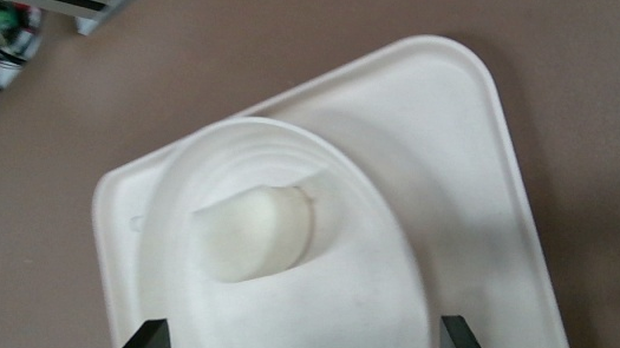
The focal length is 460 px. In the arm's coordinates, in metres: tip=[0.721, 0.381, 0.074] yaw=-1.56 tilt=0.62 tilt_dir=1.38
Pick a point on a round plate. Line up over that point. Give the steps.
Round plate: at (357, 288)
Where the gripper would land: (397, 280)
Offset right in the picture ≈ -0.023 m
Offset up in the picture ≈ -0.007 m
Picture right, in the arm's axes = (cos(yaw), sin(yaw)) = (cos(-1.56), sin(-1.56)) = (0.011, -1.000)
Picture up, in the arm's axes = (-sin(yaw), cos(yaw)) = (1.000, 0.011)
Move = offset right · picture right + offset up · picture up = -0.023 · (0.011, -1.000) + (-0.007) · (1.000, 0.011) = (-0.007, 0.023) m
Goal = tip + move = (0.721, 0.381) + (-0.007, 0.023) = (0.714, 0.404) m
Distance to move = √((-0.007)² + 0.023²) = 0.024 m
Lined up already (within 0.02 m)? 0.024 ≥ 0.02, so no
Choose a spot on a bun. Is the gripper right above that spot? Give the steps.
Bun: at (256, 229)
Where the gripper would land: (397, 280)
Offset right in the picture ≈ -0.070 m
Offset up in the picture ≈ 0.024 m
Picture right, in the arm's axes = (cos(yaw), sin(yaw)) = (cos(-1.56), sin(-1.56)) = (0.011, -1.000)
Picture up, in the arm's axes = (-sin(yaw), cos(yaw)) = (1.000, 0.011)
Move = offset right · picture right + offset up · picture up = -0.070 · (0.011, -1.000) + 0.024 · (1.000, 0.011) = (0.023, 0.070) m
Goal = tip + move = (0.721, 0.381) + (0.023, 0.070) = (0.744, 0.451) m
Distance to move = √(0.023² + 0.070²) = 0.074 m
Lined up (within 0.02 m)? 0.074 ≥ 0.02, so no
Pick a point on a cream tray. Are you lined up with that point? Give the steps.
Cream tray: at (487, 146)
Where the gripper would land: (397, 280)
Offset right in the picture ≈ 0.044 m
Offset up in the picture ≈ 0.065 m
Picture right, in the arm's axes = (cos(yaw), sin(yaw)) = (cos(-1.56), sin(-1.56)) = (0.011, -1.000)
Picture up, in the arm's axes = (-sin(yaw), cos(yaw)) = (1.000, 0.011)
Move = offset right · picture right + offset up · picture up = 0.044 · (0.011, -1.000) + 0.065 · (1.000, 0.011) = (0.065, -0.043) m
Goal = tip + move = (0.721, 0.381) + (0.065, -0.043) = (0.786, 0.338) m
Distance to move = √(0.065² + (-0.043)²) = 0.078 m
Lined up (within 0.02 m)? 0.078 ≥ 0.02, so no
